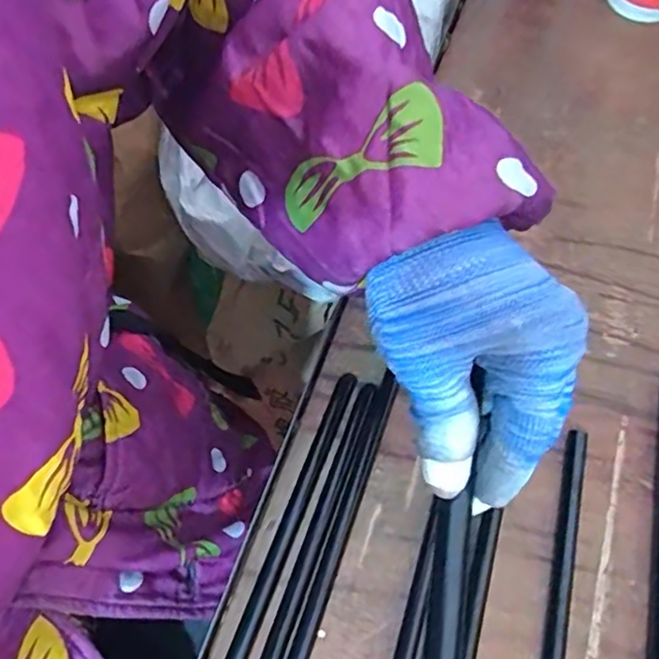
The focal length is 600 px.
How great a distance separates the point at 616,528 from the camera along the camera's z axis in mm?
280

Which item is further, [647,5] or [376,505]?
[647,5]

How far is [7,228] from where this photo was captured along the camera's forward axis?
157mm

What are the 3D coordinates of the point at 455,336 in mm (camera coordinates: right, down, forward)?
(41, 2, 198)

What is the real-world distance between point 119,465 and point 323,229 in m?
0.20

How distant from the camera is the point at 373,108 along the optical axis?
0.20 metres

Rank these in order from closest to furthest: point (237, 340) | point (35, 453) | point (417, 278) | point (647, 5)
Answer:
1. point (35, 453)
2. point (417, 278)
3. point (647, 5)
4. point (237, 340)

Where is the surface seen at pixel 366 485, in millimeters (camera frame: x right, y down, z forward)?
(18, 76, 291)

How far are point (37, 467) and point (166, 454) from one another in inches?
7.48

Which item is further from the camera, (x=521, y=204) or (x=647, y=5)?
(x=647, y=5)

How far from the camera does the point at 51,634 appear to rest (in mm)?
299

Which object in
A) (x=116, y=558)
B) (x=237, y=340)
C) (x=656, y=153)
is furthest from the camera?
(x=237, y=340)

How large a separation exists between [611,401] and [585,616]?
0.10 m

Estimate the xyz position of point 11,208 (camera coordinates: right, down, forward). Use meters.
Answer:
(-0.084, -0.032, 0.157)

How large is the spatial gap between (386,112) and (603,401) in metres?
0.19

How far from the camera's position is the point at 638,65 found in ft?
1.37

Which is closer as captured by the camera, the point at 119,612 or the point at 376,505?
the point at 376,505

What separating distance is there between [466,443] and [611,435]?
127mm

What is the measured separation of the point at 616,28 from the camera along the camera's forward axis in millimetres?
450

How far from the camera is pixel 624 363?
0.32 metres

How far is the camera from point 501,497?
8.48 inches

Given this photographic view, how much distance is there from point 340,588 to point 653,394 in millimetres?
184

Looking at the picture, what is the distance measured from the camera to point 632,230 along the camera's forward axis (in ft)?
1.16
